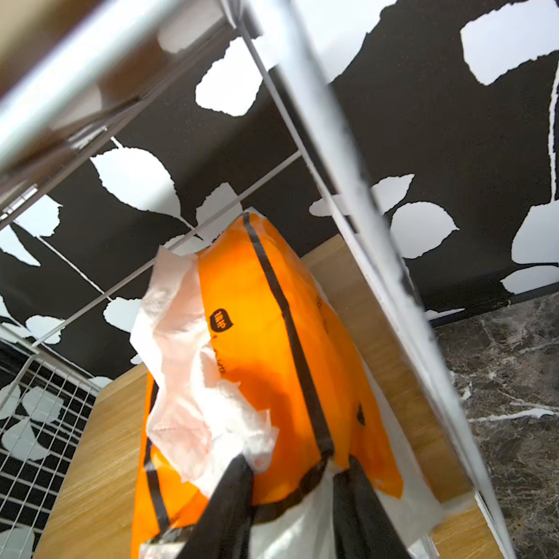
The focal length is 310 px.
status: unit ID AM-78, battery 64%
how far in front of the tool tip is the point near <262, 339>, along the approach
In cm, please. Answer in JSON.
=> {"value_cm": 3.0}
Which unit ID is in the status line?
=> The unit ID is AM-78.
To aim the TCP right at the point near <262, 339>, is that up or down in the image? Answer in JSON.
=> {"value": "up"}
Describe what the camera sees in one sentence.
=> Dark gripper fingers are at an orange and white plastic package on a wooden shelf with a metal frame, in front of black wallpaper with a white leaf pattern.
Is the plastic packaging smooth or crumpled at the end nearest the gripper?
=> Crumpled
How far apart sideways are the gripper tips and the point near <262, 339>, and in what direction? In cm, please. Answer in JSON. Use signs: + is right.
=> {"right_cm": -1.0}
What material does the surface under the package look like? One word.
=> Wood
